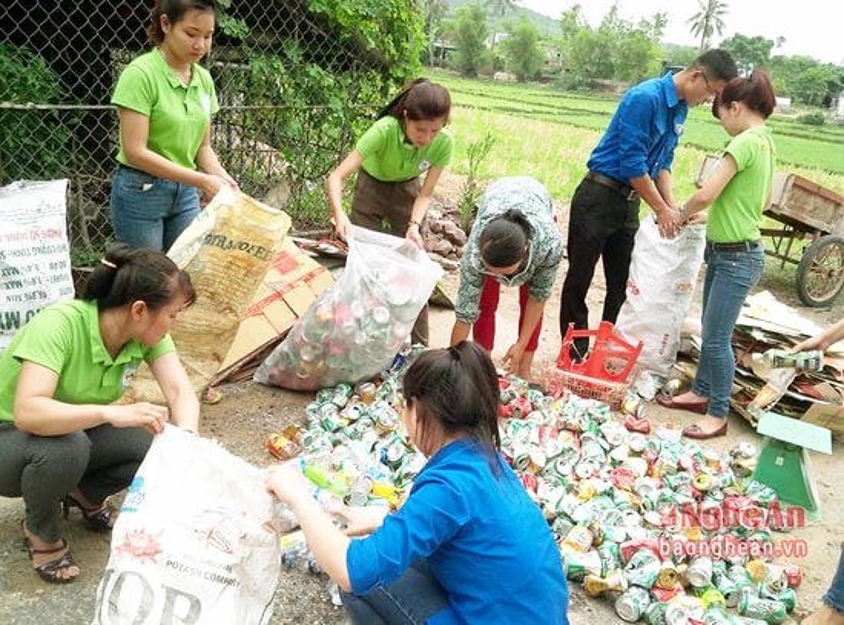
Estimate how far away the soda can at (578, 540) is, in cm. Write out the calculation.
Endpoints: (560, 542), (593, 541)
True span: about 11.1 cm
Apparent span = sqrt((593 - 560)^2 + (542 - 541)^2) = 33 px
Focal length: about 750 px
Depth = focal length * true span / apparent span = 750 * 11.1 / 33 = 252.3 cm
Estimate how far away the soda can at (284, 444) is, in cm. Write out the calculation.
Endpoints: (268, 437), (295, 456)
True span: about 12.9 cm
Apparent span = sqrt((295 - 268)^2 + (456 - 437)^2) = 33 px
Depth = focal length * true span / apparent span = 750 * 12.9 / 33 = 293.2 cm
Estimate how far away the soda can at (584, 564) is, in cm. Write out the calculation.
Endpoints: (563, 566), (602, 566)
True span: about 12.6 cm
Apparent span = 602 - 563 = 39 px
Depth = focal length * true span / apparent span = 750 * 12.6 / 39 = 242.3 cm
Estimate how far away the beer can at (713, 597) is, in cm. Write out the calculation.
Endpoints: (700, 598), (725, 598)
True span: about 7.8 cm
Apparent span = 725 - 700 = 25 px
Depth = focal length * true span / apparent span = 750 * 7.8 / 25 = 234.0 cm
